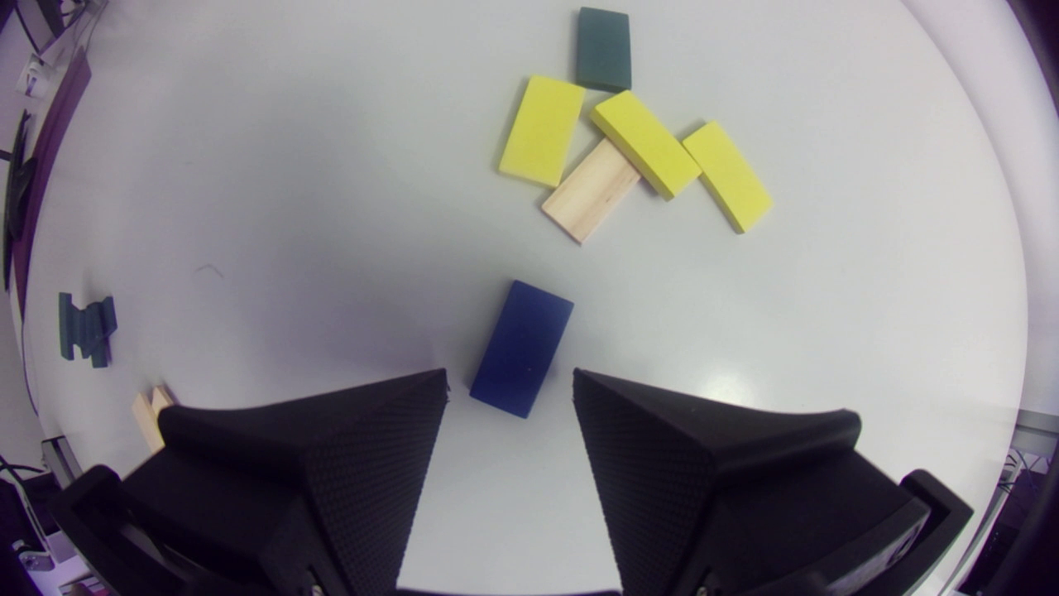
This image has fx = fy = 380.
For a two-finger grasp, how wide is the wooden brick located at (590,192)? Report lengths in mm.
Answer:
Approximately 19 millimetres.
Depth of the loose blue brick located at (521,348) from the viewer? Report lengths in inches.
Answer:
4.8 inches or so.
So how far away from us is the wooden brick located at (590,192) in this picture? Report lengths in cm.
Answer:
Its depth is about 12.4 centimetres.
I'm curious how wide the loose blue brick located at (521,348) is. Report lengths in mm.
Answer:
21 millimetres
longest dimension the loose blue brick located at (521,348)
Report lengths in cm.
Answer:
About 4.1 centimetres, I think.
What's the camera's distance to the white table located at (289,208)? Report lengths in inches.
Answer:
The white table located at (289,208) sits about 5.1 inches away.
